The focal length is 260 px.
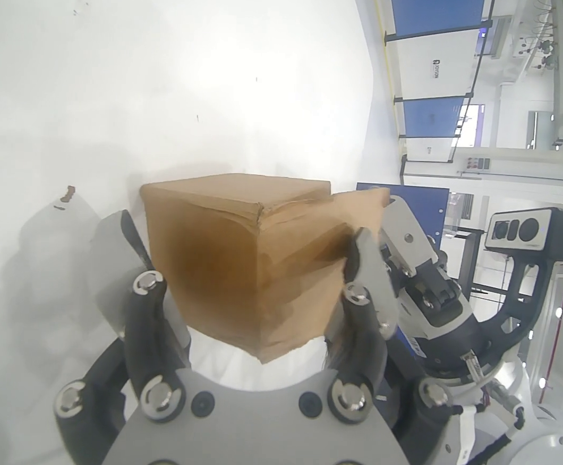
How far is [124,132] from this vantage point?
12.0cm

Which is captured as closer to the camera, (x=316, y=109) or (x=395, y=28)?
(x=316, y=109)

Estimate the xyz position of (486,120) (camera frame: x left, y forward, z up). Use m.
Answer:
(-4.212, 5.249, 2.291)

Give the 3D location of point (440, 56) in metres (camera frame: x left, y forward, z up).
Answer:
(-1.985, 3.141, 2.197)

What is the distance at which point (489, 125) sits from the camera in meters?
5.228

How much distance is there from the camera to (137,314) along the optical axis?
0.243 feet

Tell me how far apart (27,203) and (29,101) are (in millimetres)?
40

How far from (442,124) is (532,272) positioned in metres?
5.214

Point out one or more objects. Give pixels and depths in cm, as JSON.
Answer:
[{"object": "carton", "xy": [238, 261], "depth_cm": 10.1}, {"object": "table", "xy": [90, 54], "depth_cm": 10.0}]

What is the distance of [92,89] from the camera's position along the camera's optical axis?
10.3 centimetres

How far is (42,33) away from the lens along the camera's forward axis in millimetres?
83

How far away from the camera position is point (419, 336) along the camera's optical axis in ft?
0.668

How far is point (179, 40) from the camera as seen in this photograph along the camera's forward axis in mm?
138

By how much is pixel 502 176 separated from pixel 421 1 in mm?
3750

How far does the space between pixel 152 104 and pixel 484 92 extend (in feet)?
23.470

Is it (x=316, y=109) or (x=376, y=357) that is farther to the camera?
(x=316, y=109)

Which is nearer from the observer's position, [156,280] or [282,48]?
[156,280]

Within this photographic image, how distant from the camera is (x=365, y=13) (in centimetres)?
240.3
